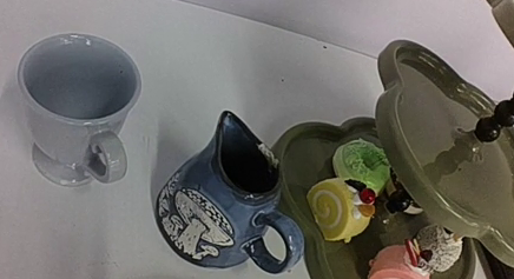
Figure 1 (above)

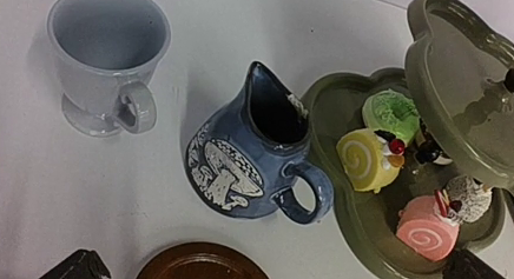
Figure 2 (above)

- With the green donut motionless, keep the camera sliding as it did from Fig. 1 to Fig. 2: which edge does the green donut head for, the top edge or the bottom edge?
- the top edge
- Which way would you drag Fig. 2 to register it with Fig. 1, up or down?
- down
